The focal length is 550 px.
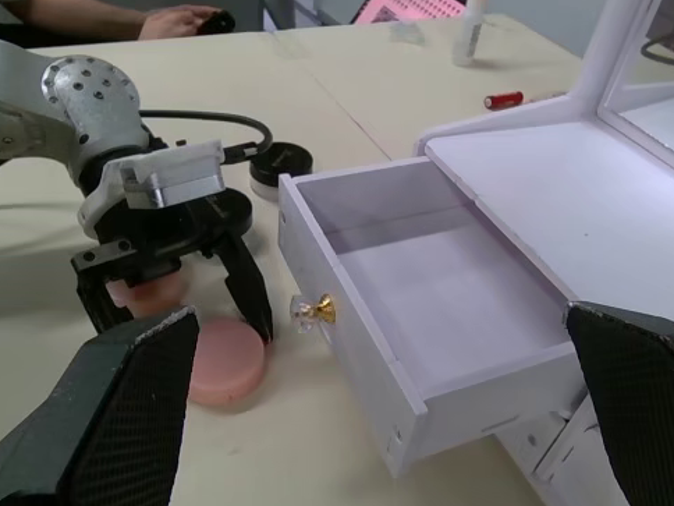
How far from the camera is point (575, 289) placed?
226 millimetres

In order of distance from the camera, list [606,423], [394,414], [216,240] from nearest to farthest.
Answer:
1. [606,423]
2. [394,414]
3. [216,240]

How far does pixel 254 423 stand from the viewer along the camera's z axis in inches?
12.00

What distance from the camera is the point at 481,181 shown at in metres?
0.283

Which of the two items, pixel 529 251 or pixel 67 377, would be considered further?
pixel 529 251

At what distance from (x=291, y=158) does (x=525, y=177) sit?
236 millimetres

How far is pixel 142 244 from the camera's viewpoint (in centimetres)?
31.4

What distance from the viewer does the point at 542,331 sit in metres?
0.267

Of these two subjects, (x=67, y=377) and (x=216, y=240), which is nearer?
(x=67, y=377)

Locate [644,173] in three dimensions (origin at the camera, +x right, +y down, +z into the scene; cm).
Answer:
(17.4, -4.5, 30.9)

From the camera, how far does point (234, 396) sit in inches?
12.31

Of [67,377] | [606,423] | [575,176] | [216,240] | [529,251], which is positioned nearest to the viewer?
[67,377]

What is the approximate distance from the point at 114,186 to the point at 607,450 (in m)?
0.272

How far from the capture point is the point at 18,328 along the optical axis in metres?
0.339

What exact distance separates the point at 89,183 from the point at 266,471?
0.200 meters

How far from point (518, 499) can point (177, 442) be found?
254 millimetres

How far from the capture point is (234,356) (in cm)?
32.6

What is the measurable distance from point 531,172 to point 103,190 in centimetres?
23.4

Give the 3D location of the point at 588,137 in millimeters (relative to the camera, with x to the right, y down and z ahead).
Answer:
(154, -71, 335)

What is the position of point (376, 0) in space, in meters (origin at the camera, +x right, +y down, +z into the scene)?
(0.090, -0.573, 1.256)

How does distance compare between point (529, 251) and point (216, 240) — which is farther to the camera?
point (216, 240)

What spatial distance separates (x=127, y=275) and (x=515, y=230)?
216 millimetres

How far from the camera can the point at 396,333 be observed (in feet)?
0.859
